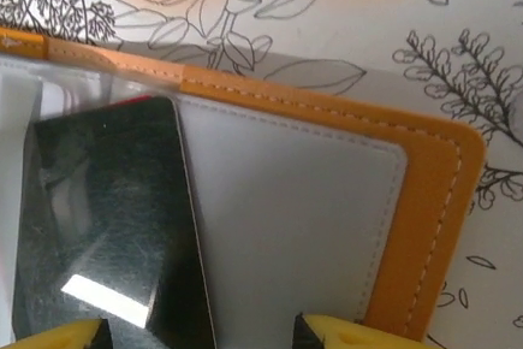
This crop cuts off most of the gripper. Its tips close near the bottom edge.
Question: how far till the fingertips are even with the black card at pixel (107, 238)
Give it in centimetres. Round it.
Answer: Still 2 cm.

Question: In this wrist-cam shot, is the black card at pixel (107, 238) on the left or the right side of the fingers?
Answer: That's left.

